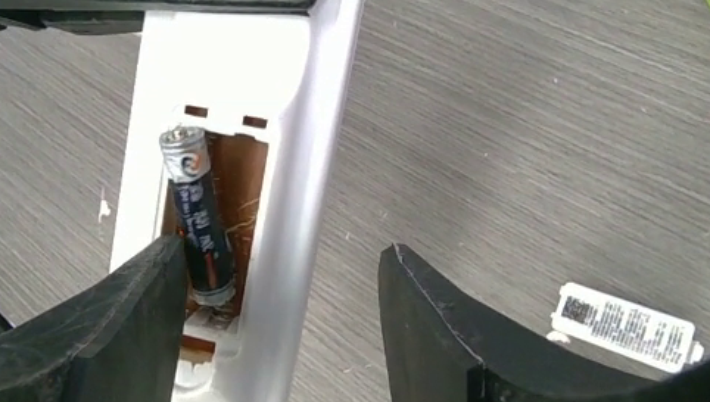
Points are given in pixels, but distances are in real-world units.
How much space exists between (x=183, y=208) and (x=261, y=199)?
0.057 feet

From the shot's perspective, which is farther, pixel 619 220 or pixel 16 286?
pixel 16 286

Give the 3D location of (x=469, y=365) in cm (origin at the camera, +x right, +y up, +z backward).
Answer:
(1.3, -2.0, -7.8)

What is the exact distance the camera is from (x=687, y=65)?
0.327m

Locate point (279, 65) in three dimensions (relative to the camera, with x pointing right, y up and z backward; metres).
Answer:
(-0.017, 0.030, -0.137)

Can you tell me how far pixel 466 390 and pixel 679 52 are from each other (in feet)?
1.016

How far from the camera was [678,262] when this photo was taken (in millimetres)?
308

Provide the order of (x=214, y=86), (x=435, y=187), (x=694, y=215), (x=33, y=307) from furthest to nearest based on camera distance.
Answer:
(x=33, y=307), (x=435, y=187), (x=694, y=215), (x=214, y=86)

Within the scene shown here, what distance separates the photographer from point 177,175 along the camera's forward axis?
0.446ft

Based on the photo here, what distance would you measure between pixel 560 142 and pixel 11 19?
0.265m

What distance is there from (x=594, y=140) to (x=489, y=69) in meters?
0.066

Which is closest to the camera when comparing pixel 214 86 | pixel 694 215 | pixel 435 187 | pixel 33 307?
pixel 214 86

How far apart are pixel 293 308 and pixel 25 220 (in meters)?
0.341

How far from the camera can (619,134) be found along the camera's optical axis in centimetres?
32.8

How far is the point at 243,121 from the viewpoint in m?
0.139

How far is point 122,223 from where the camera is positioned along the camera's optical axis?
146mm

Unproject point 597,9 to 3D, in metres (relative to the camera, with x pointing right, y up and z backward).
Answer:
(0.127, 0.101, -0.347)

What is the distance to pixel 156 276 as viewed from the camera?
11.5 cm

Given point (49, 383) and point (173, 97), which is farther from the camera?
point (173, 97)

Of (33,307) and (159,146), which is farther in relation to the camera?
(33,307)

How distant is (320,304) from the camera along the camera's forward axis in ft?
1.144

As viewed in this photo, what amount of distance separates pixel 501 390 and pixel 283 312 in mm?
90

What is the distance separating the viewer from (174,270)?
0.130m
